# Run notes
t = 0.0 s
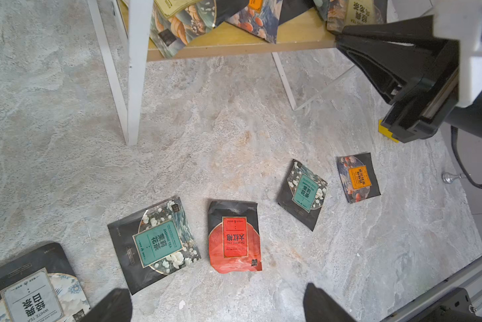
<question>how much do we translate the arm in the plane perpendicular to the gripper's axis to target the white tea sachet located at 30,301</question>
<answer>Move 0.184 m left and 0.117 m down to align with the white tea sachet located at 30,301.</answer>
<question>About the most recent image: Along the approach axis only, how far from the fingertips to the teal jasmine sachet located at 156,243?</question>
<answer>0.137 m ahead.</answer>
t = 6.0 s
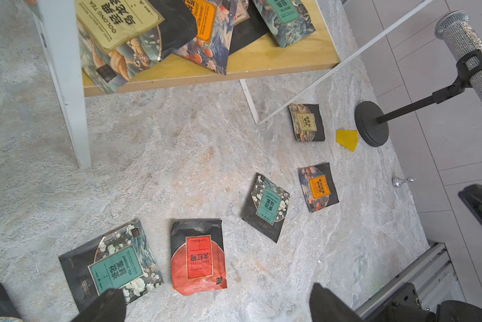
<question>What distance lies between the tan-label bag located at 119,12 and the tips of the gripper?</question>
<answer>That's about 0.169 m.</answer>
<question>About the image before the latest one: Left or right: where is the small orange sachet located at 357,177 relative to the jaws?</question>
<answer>I'm going with right.</answer>
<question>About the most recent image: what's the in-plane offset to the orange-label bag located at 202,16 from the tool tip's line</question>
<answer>Go 0.013 m left and 0.110 m up.</answer>
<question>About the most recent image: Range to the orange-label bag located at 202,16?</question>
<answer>0.176 m from the camera.</answer>
